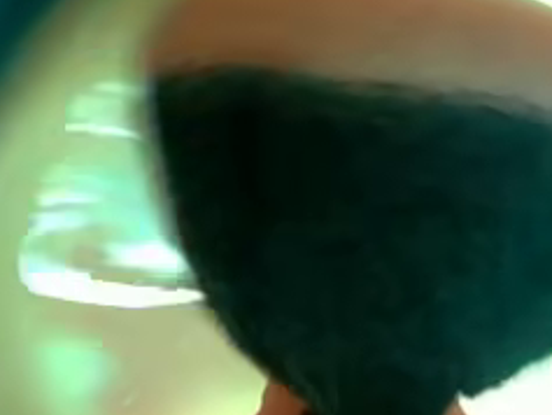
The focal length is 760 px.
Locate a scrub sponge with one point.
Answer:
[411,238]

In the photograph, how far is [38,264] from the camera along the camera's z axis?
138 millimetres

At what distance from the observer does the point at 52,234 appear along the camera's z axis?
0.446 ft

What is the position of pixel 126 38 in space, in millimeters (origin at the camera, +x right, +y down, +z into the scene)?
(-22, -26, 119)

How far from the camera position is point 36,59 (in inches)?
4.76

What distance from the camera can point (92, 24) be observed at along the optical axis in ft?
0.388

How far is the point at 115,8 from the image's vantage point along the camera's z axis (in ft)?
0.383

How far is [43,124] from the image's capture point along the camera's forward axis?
0.414 feet

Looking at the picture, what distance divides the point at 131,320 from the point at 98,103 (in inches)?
1.69

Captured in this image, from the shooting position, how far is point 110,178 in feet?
0.428

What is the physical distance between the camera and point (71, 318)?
0.473 ft

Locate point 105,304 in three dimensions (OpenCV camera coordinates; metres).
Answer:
(-0.030, 0.017, 0.143)
